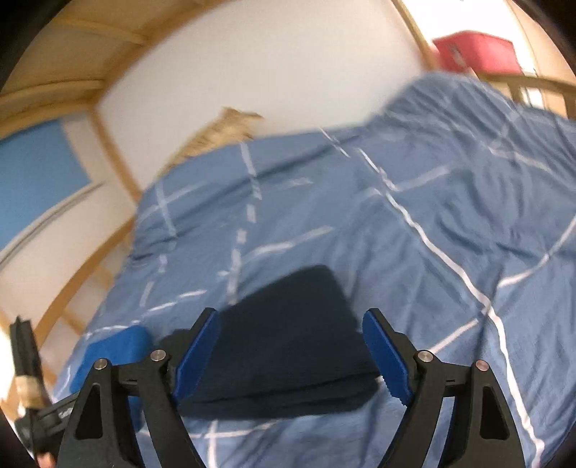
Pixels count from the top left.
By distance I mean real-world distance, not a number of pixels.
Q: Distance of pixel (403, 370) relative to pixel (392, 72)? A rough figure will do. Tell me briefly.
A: Straight line: 1243 millimetres.
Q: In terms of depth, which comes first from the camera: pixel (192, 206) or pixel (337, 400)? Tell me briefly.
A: I'd say pixel (337, 400).
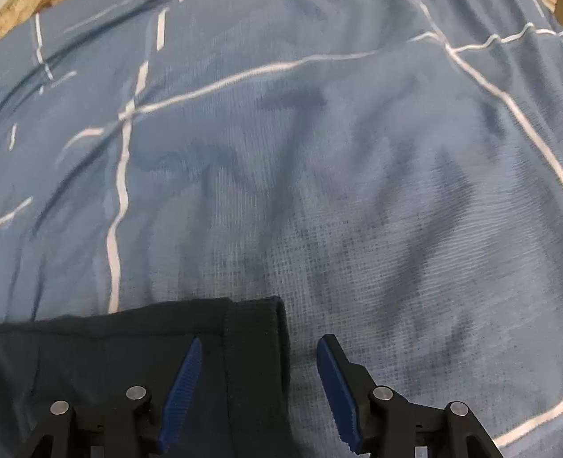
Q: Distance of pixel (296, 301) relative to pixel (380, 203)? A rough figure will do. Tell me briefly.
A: Straight line: 65 millimetres.
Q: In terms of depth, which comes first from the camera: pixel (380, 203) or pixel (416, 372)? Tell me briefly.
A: I'd say pixel (416, 372).
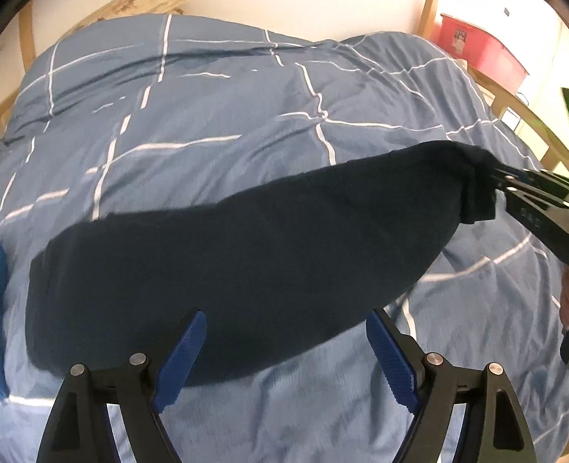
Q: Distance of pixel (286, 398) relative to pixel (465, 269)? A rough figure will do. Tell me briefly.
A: Straight line: 227 millimetres.
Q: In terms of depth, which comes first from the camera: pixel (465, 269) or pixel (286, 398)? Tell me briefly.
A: I'd say pixel (286, 398).
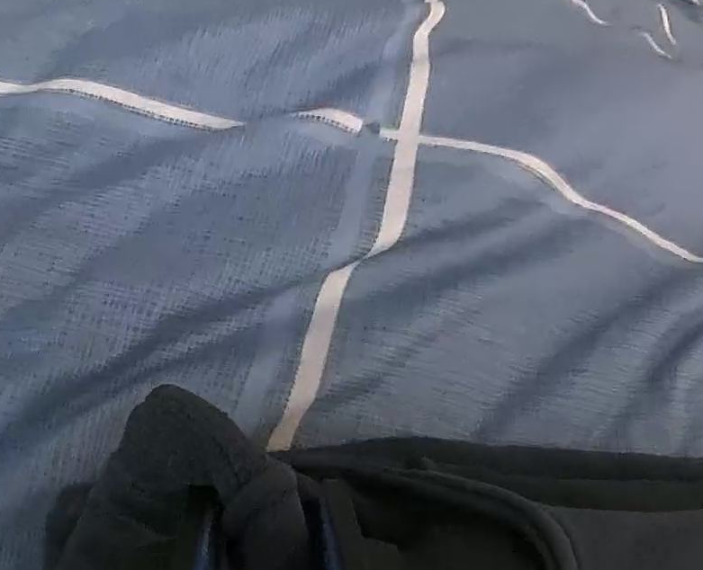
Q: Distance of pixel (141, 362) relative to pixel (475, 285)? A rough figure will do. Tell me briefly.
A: Straight line: 126 millimetres.
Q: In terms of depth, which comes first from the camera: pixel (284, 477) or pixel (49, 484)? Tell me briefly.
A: I'd say pixel (284, 477).
